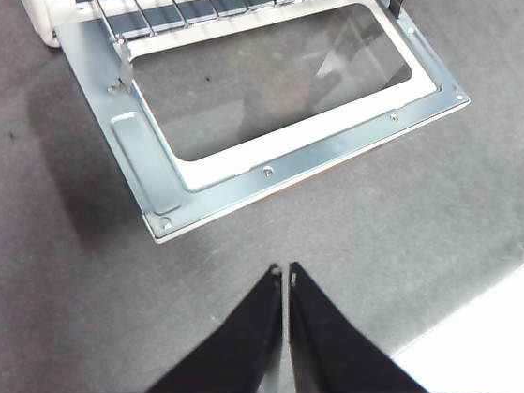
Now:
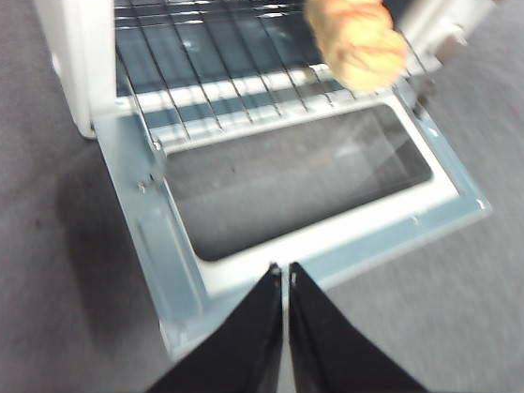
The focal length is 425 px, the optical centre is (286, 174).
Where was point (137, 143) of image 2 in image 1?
[102, 47]
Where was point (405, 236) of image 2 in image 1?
[383, 130]
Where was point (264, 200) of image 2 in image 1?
[242, 106]
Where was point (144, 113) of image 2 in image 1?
[107, 17]
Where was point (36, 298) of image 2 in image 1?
[18, 205]
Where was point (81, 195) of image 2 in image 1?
[52, 107]
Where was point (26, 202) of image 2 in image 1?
out of view
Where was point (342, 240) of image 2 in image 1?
[320, 135]
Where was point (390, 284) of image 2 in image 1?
[371, 181]
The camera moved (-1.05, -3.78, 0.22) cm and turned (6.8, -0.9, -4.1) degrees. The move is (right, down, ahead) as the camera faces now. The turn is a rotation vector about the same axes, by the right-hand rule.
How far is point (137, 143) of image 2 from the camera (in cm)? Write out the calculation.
In image 1: (102, 47)
Lens distortion: small
Without the rotation = (102, 47) rotated by (-6.8, 0.9, 4.1) degrees = (123, 89)
Shift in y = 89 - 143 = -54 px
Pixels from centre = 89 - 174 = -85 px
Depth = (focal length * move down - pixels from centre * move ahead) / shift = (425 * (-3.78) - (-85) * 0.22) / (-54) = (-1606.5 - (-18.7)) / (-54) = -1587.8 / (-54) = 29.4 cm
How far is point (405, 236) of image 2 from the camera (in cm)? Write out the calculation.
In image 1: (383, 130)
Lens distortion: small
Without the rotation = (383, 130) rotated by (-6.8, 0.9, 4.1) degrees = (391, 188)
Shift in y = 188 - 236 = -48 px
Pixels from centre = 188 - 174 = 14 px
Depth = (focal length * move down - pixels from centre * move ahead) / shift = (425 * (-3.78) - 14 * 0.22) / (-48) = (-1606.5 - 3.08) / (-48) = -1609.58 / (-48) = 33.5 cm
